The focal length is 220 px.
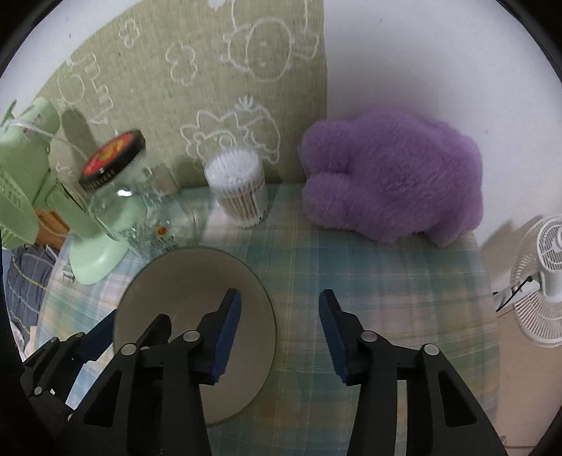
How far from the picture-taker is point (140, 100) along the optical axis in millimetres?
184

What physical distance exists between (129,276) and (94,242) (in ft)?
0.320

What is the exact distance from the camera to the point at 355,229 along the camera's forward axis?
211mm

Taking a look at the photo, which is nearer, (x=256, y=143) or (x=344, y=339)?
(x=344, y=339)

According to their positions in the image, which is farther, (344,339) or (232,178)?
(232,178)

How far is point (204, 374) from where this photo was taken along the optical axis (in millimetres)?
63

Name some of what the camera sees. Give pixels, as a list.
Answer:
- white fan (541, 281)

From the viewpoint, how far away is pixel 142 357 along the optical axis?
2.54 inches

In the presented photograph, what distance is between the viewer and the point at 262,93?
7.38 inches

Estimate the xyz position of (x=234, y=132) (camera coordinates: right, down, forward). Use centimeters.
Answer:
(-5.3, -12.8, 23.1)

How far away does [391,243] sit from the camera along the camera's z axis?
0.701ft

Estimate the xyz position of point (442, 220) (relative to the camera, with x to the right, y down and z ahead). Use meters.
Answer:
(0.167, -0.021, 0.175)

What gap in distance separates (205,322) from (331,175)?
169mm

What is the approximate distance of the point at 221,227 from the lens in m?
0.250

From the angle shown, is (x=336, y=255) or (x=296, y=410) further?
(x=336, y=255)

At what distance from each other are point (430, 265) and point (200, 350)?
23.0cm

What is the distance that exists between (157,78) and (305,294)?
28.5 cm

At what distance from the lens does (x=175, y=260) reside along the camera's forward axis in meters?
0.151
